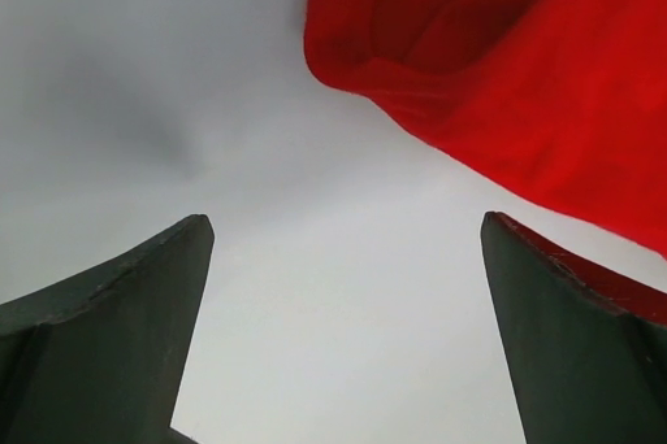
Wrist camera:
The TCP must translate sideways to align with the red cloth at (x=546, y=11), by 5.9 centimetres to the right.
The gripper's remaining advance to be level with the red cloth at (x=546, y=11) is 4.7 centimetres.
